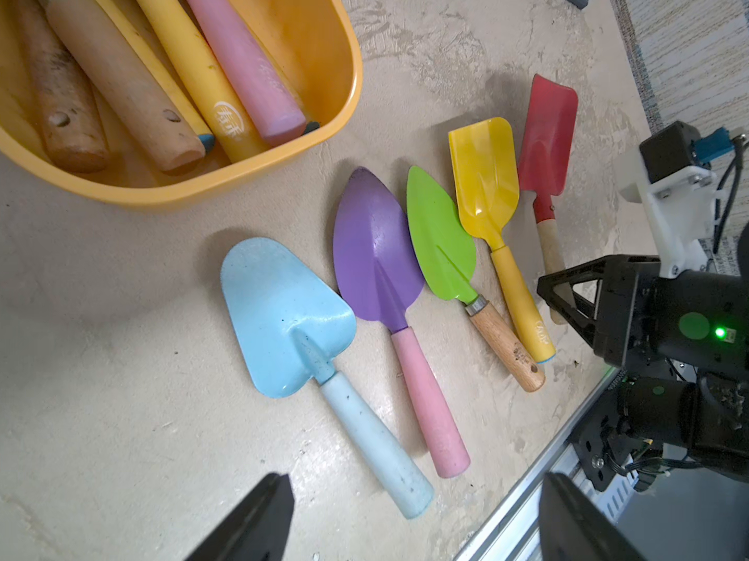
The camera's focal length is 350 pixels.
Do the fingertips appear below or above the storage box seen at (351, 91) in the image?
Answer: below
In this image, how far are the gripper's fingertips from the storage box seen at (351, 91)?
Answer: 18.4 cm
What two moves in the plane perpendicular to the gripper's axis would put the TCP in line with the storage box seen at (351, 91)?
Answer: left: 3.6 cm, then up: 9.3 cm
